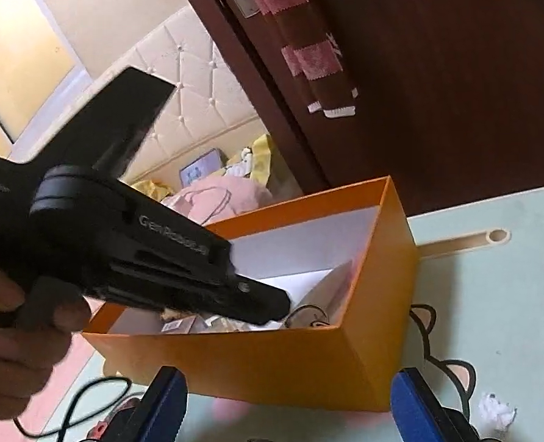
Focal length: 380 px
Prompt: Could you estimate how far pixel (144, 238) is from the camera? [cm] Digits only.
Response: 12.3

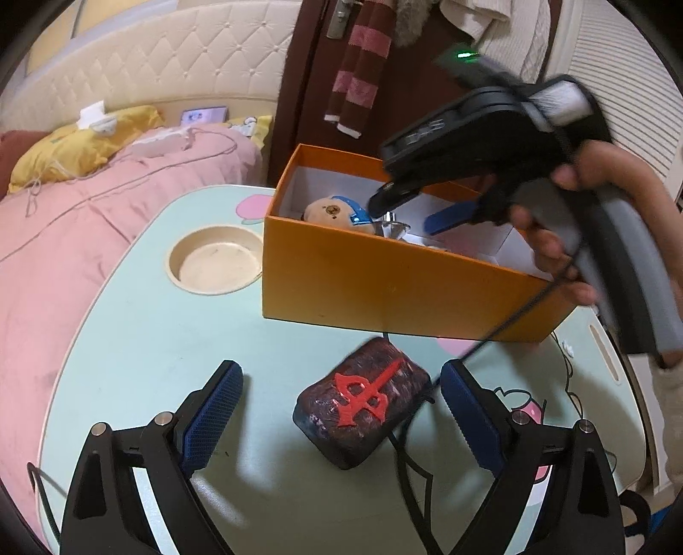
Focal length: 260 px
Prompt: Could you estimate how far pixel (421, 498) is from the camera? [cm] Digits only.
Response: 9.0

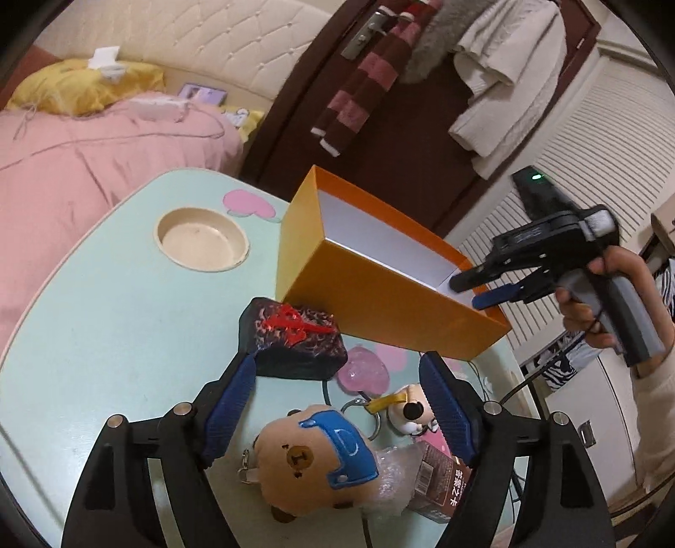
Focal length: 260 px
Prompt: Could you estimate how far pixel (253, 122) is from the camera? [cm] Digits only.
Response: 62.5

